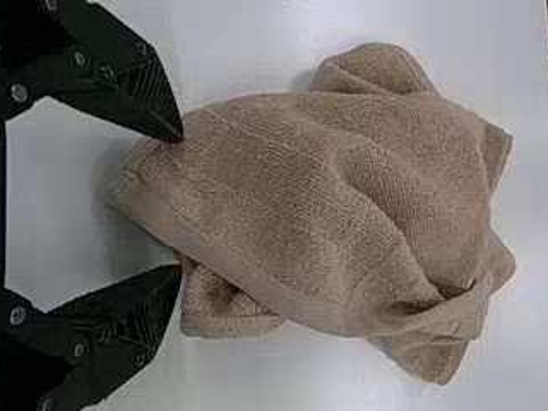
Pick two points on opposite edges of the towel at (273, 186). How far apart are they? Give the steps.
Actual span ≈ 21.0 cm
Edges: (127, 158), (491, 229)
Span in pixels = sqrt((491 - 127)^2 + (229 - 158)^2) = 371 px
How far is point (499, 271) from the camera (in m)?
0.329
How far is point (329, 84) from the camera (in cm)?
24.4
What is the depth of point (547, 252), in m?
0.468
